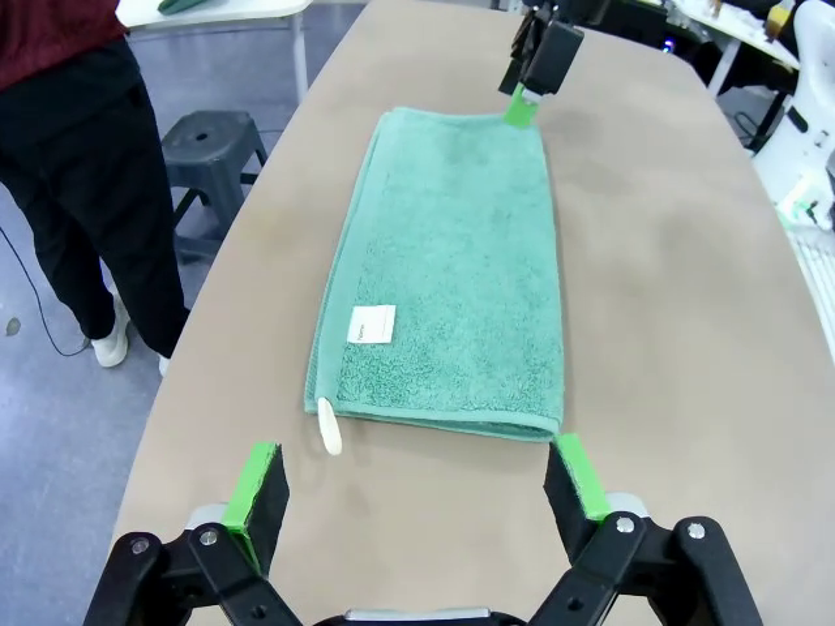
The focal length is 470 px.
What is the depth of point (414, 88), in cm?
52.2
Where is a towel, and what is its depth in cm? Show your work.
Pixel: (450, 261)
Edge pixels: (329, 275), (557, 264)
Apparent size = sqrt((557 - 329)^2 + (275 - 264)^2) = 228 px
Actual size ≈ 17.5 cm
Depth = focal length * actual size / apparent size = 470 * 17.5 / 228 = 36.1 cm
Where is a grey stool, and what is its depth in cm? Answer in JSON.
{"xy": [210, 137], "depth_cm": 118.4}
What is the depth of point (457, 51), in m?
0.59
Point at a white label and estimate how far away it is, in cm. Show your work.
Pixel: (372, 325)
Edge pixels: (350, 324), (393, 324)
Apparent size = 393 - 350 = 43 px
Actual size ≈ 3.0 cm
Depth = focal length * actual size / apparent size = 470 * 3.0 / 43 = 32.8 cm
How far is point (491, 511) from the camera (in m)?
0.27
